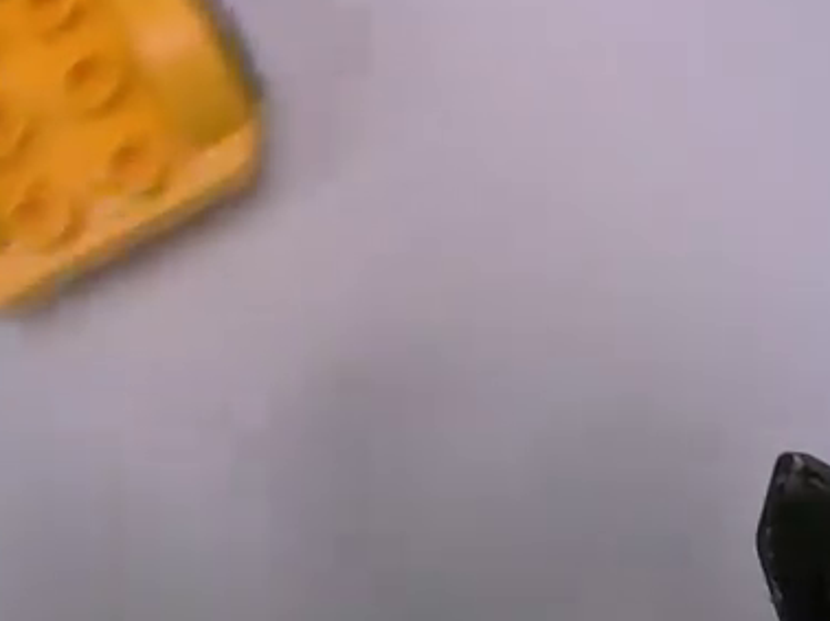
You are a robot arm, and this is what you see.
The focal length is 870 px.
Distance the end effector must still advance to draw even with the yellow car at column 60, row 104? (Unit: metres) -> 0.056 m in the pointing direction.
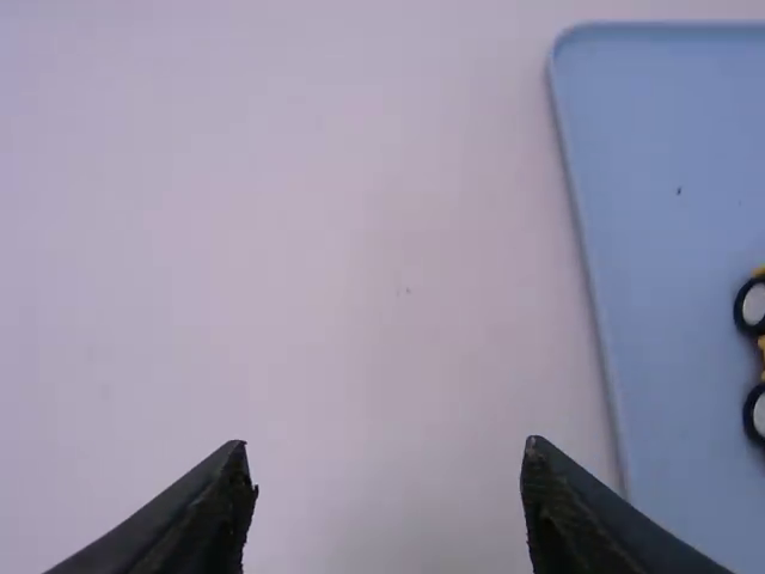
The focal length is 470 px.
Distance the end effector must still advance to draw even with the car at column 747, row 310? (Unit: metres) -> 0.115 m in the pointing direction.
